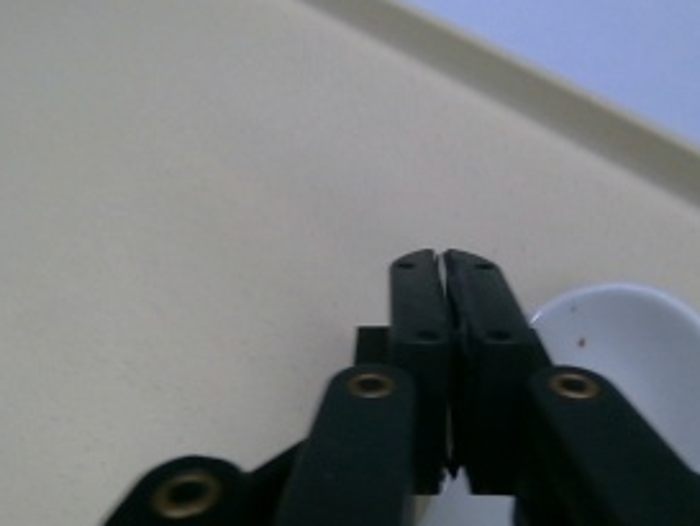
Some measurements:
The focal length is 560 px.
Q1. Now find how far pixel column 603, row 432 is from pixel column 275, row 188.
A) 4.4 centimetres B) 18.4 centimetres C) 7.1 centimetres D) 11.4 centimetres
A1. D)

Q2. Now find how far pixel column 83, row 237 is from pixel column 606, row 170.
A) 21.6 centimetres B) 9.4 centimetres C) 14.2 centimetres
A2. C)

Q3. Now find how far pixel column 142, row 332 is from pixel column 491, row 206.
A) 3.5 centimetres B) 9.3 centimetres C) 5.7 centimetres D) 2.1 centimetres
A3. B)

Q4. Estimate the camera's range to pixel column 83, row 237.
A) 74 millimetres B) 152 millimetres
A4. B)

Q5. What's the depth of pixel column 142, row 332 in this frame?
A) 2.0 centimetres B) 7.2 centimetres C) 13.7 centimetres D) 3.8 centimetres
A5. C)

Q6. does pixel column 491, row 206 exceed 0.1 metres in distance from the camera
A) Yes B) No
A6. A)

